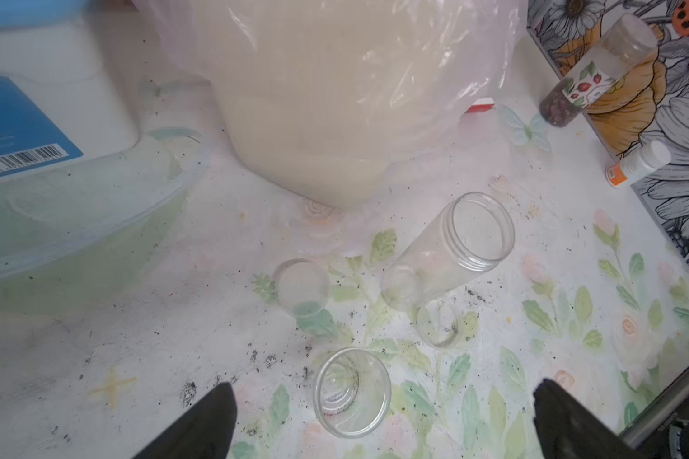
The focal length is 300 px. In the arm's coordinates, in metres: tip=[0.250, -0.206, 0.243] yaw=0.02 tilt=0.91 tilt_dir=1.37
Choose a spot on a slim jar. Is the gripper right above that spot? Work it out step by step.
Slim jar: pixel (463, 243)
Spot straight below the gripper: (324, 379)
Gap right in the picture ≈ 0.072 m
Gap up in the picture ≈ 0.082 m
Picture right, in the arm's axes = (cos(yaw), sin(yaw)) = (cos(0.02), sin(0.02)) = (1.000, 0.020)
Picture up, in the arm's axes = (-sin(yaw), cos(yaw)) = (-0.020, 1.000)
Move = gap right × picture right + gap up × picture up = 0.072 × (1.000, 0.020) + 0.082 × (-0.020, 1.000) = (0.070, 0.083) m
New position = tip + move = (0.250, -0.206) + (0.070, 0.083) = (0.320, -0.123) m
Length of the move = √(0.070² + 0.083²) = 0.109 m
Lined up (within 0.02 m)? 0.109 ≥ 0.02, so no
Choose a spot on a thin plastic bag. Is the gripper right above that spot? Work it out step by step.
Thin plastic bag: pixel (346, 61)
Spot straight below the gripper: (324, 379)
Gap right in the picture ≈ -0.020 m, after correcting for the viewing angle (in raw pixels, the point is right of the landing spot)
Gap up in the picture ≈ 0.141 m
Picture right, in the arm's axes = (cos(yaw), sin(yaw)) = (cos(0.02), sin(0.02)) = (1.000, 0.020)
Picture up, in the arm's axes = (-sin(yaw), cos(yaw)) = (-0.020, 1.000)
Move = gap right × picture right + gap up × picture up = -0.020 × (1.000, 0.020) + 0.141 × (-0.020, 1.000) = (-0.023, 0.141) m
New position = tip + move = (0.250, -0.206) + (-0.023, 0.141) = (0.227, -0.065) m
Length of the move = √((-0.023)² + 0.141²) = 0.143 m
Lined up (within 0.02 m)? 0.143 ≥ 0.02, so no
